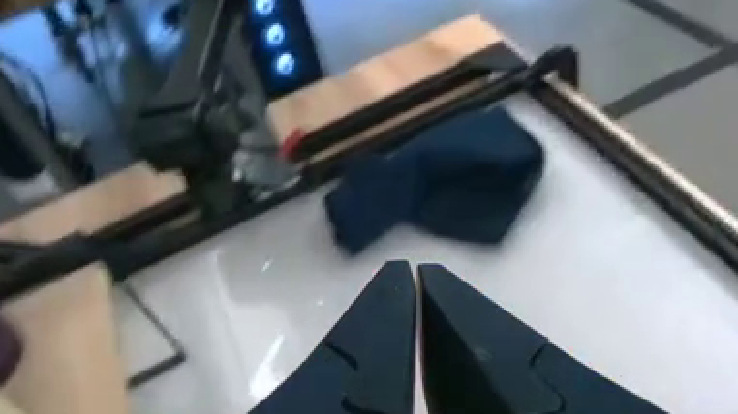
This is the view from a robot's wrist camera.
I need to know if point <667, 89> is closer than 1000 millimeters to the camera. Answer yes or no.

no

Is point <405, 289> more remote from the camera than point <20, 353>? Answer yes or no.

no

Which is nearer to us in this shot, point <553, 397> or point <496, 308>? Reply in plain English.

Closer: point <553, 397>

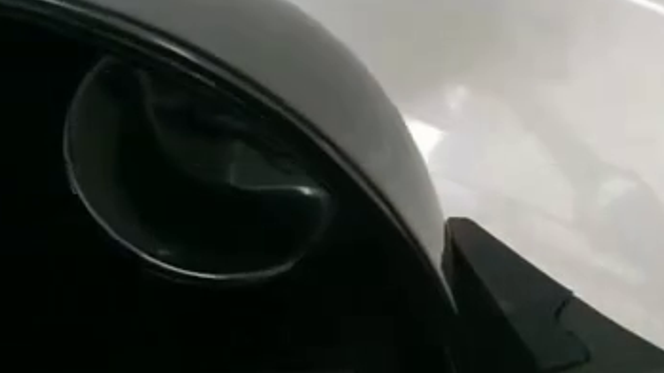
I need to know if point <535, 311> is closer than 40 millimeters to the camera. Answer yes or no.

no

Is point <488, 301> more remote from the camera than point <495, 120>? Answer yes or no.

no

